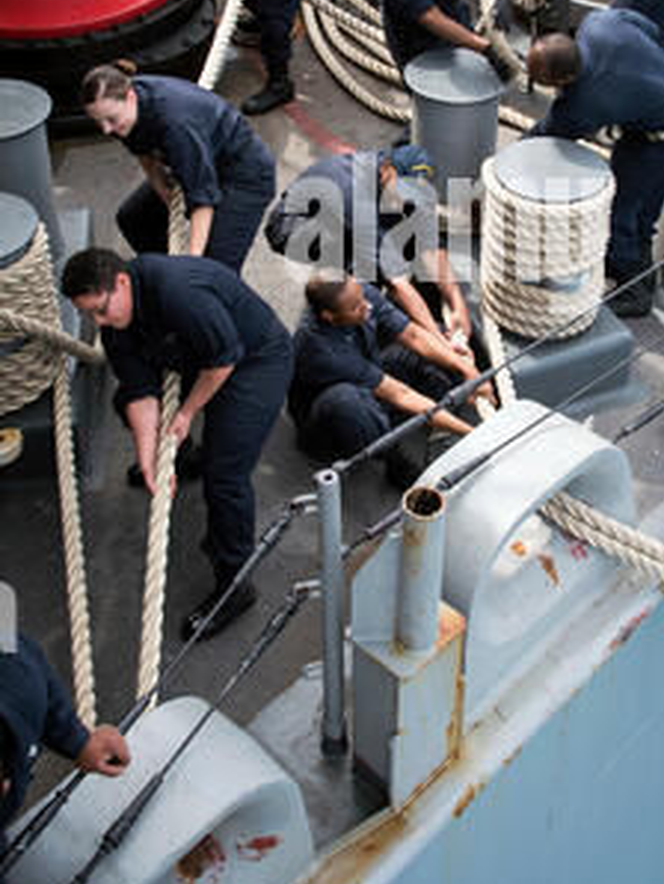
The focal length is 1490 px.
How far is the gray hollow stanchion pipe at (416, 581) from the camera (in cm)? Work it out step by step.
Opposite edges: (425, 486), (415, 656)
True size ≈ 28.9 cm
Size in pixels = sqrt((425 - 415)^2 + (656 - 486)^2) = 170 px
Depth = focal length * true size / size in pixels = 1490 * 28.9 / 170 = 253.3 cm
